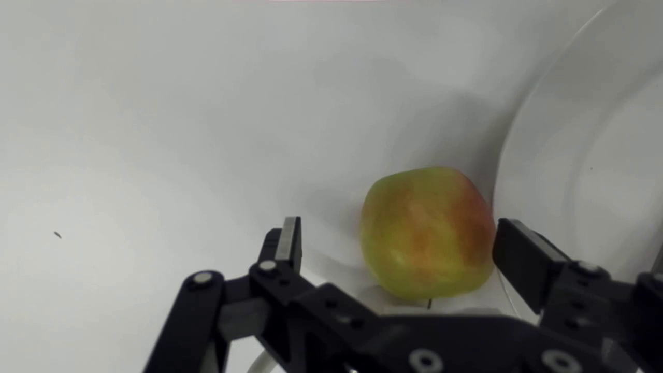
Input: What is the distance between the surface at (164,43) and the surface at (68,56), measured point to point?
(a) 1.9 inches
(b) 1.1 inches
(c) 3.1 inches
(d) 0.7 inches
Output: c
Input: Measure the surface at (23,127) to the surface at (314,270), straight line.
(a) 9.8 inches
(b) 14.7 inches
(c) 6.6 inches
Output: a
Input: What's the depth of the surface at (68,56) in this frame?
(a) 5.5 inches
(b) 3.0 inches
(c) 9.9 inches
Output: c
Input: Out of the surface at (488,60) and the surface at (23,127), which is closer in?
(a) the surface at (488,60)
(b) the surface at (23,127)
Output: a
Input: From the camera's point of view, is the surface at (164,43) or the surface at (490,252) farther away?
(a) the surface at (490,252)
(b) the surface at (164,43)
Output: b
